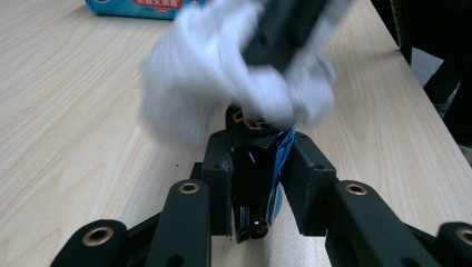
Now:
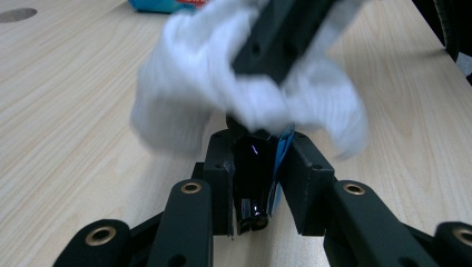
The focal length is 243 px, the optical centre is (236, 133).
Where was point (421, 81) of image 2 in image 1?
[377, 83]
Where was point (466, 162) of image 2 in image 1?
[414, 164]
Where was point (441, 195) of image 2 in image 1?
[389, 198]
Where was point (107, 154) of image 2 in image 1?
[53, 171]
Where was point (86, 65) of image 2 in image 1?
[36, 73]
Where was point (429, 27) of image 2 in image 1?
[387, 29]
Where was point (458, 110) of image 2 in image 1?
[409, 112]
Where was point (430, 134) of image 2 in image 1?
[383, 136]
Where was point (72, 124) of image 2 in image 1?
[16, 140]
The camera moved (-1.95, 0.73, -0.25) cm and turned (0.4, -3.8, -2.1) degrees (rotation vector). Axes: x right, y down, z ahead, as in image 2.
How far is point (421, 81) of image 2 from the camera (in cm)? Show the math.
In image 1: (377, 83)
Lens distortion: small
Corrected for the turn = (377, 83) rotated by (-0.4, 3.8, 2.1) degrees = (401, 88)
Parallax in x = 401 − 421 = -20 px
Pixels from centre = 401 − 236 = 165 px
Depth = (focal length × move right − pixels from centre × move ahead) ÷ parallax = (243 × (-1.95) − 165 × (-0.25)) ÷ (-20) = (-473.85 − (-41.25)) ÷ (-20) = -432.6 ÷ (-20) = 21.6 cm
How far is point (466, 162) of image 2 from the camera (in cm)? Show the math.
In image 1: (414, 164)
Lens distortion: small
Corrected for the turn = (414, 164) rotated by (-0.4, 3.8, 2.1) degrees = (439, 175)
Parallax in x = 439 − 466 = -27 px
Pixels from centre = 439 − 236 = 203 px
Depth = (focal length × move right − pixels from centre × move ahead) ÷ parallax = (243 × (-1.95) − 203 × (-0.25)) ÷ (-27) = (-473.85 − (-50.75)) ÷ (-27) = -423.1 ÷ (-27) = 15.7 cm
